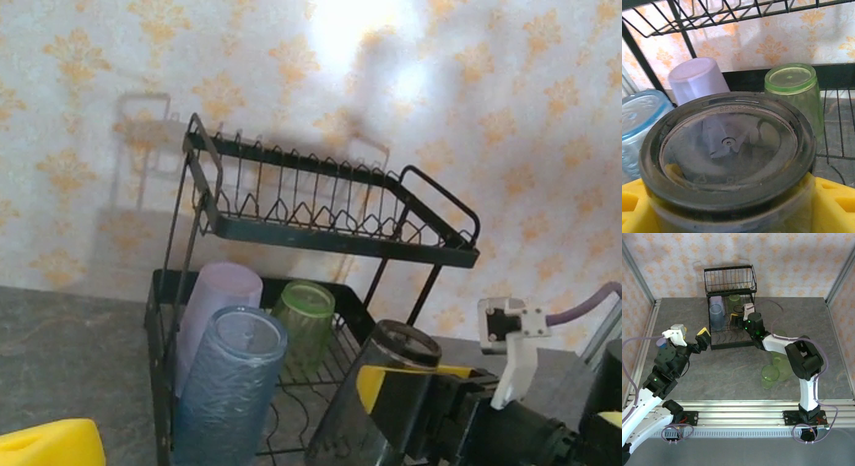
Sideways, where's the dark grey cup at [350, 437] compared to the fingertips? Tell me briefly.
Just about 0.1 inches right.
Ignoring left-right and up-down, how far ahead of the fingers along the gripper's axis is the dark grey cup at [350, 437]? Tell me briefly.
That'd be 8.6 inches.
Relative to where the hand is now, is the blue cup at [227, 389] left or right? Tell me briefly.
Should be left.
